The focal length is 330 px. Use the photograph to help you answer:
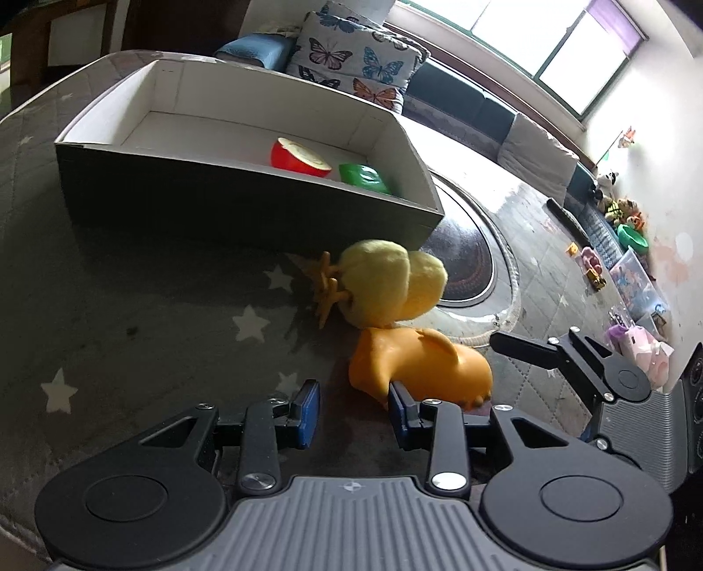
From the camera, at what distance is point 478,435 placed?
8.9cm

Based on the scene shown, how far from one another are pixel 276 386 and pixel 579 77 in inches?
129.11

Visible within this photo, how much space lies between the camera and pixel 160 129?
0.252 metres

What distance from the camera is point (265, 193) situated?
0.595ft

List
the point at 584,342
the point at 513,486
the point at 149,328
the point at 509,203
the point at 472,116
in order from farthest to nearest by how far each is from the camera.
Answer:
the point at 472,116 → the point at 509,203 → the point at 584,342 → the point at 149,328 → the point at 513,486

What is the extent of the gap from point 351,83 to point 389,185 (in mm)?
1331

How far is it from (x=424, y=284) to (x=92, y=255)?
0.741ft

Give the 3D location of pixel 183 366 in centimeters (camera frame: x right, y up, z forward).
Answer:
(-9.4, -3.2, 16.1)

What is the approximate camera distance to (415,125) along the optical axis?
541 millimetres

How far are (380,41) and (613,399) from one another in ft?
5.425

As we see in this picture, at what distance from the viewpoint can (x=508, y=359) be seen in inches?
10.70

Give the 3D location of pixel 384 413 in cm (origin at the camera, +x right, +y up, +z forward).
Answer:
(1.9, -6.5, 19.4)

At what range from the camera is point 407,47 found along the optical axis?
1192mm

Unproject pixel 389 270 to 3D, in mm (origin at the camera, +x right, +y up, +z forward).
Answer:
(20, 21, 179)

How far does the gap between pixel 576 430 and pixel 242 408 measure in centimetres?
30.9

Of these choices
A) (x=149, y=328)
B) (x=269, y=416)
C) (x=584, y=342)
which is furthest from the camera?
(x=584, y=342)

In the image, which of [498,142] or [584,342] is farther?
[498,142]

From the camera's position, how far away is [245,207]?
0.621 ft

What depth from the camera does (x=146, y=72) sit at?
20.3cm

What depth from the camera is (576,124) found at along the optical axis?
2.045 metres

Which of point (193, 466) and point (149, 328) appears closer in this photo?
point (193, 466)

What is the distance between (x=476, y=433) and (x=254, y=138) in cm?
33.2

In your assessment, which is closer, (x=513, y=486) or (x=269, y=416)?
(x=513, y=486)
